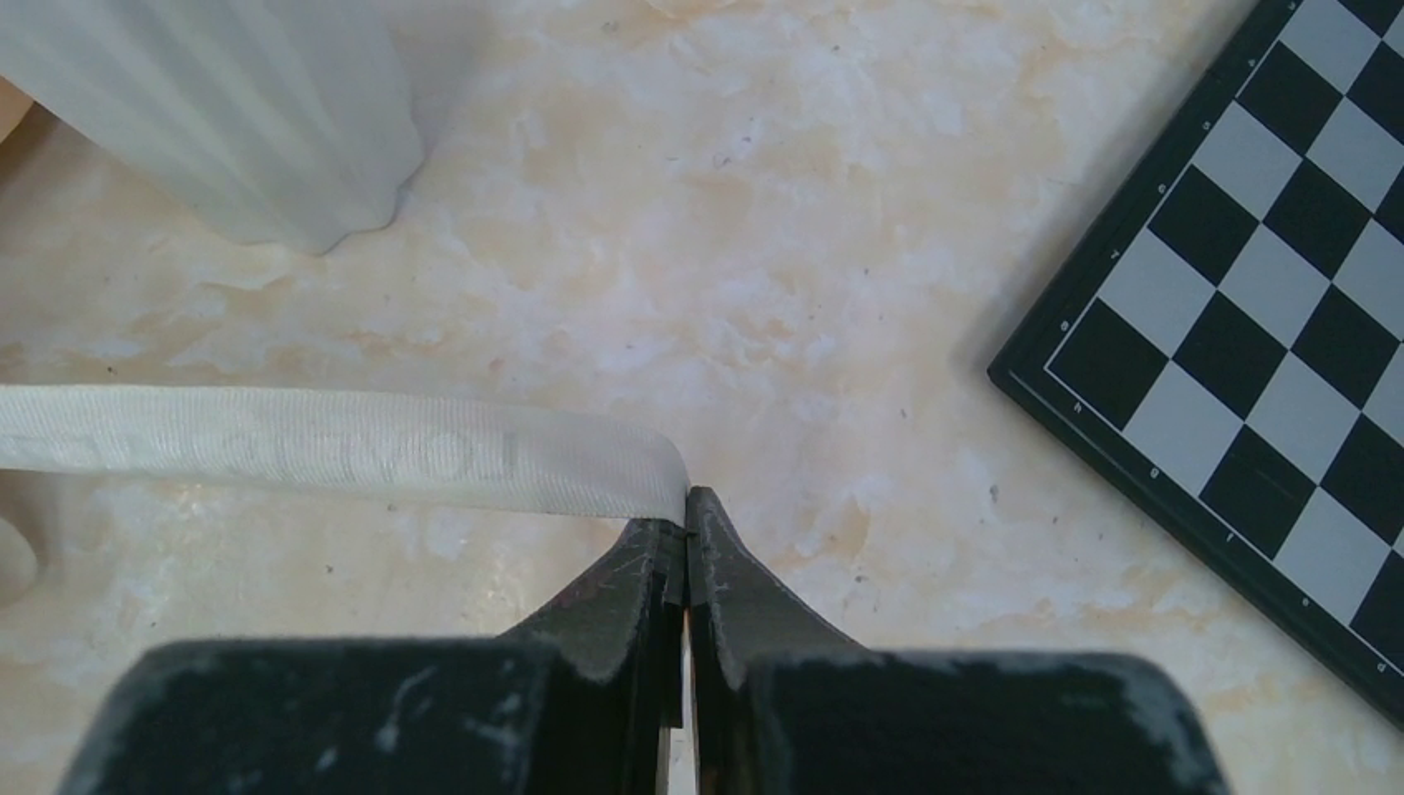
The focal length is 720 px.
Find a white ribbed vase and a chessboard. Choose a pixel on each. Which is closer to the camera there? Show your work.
White ribbed vase: pixel (230, 116), depth ~ 15.9 cm
Chessboard: pixel (1259, 332), depth ~ 26.3 cm
Depths: 15.9 < 26.3
Answer: white ribbed vase
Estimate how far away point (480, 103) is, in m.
0.254
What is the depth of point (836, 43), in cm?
27.9
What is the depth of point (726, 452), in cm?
24.8
